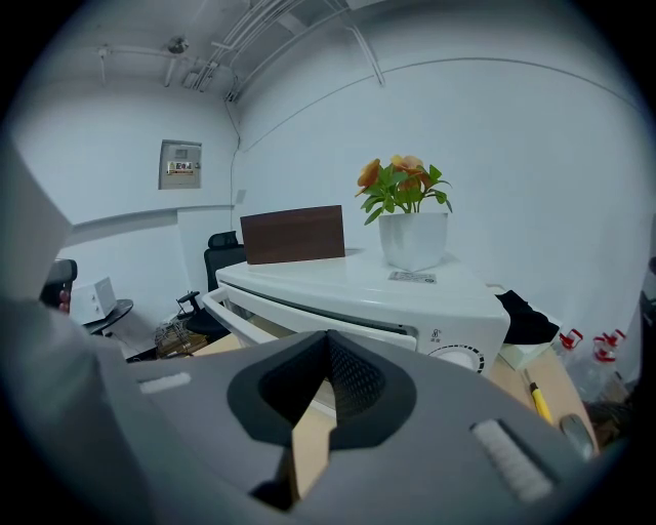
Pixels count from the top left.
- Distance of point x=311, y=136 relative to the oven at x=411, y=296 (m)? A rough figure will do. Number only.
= 1.37
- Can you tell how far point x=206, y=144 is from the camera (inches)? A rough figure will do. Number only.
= 52
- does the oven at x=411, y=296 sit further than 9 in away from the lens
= no
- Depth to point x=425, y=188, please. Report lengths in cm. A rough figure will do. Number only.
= 15
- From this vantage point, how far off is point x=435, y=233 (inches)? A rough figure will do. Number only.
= 6
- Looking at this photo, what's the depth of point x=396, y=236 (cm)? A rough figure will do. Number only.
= 17
